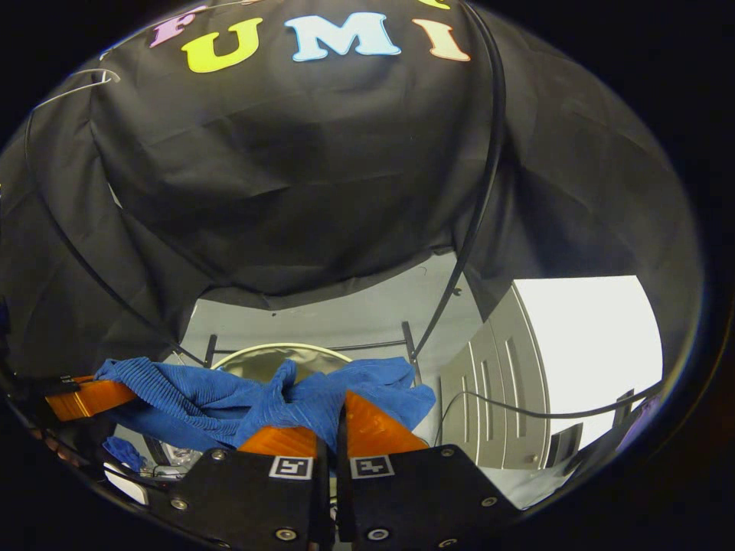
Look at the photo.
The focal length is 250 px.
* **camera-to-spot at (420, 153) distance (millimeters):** 837
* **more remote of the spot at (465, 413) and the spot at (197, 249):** spot at (197, 249)
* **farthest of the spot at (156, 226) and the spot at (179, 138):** spot at (156, 226)
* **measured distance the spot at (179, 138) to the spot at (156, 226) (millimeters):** 443
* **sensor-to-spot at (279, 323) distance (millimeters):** 917
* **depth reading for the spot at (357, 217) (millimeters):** 940
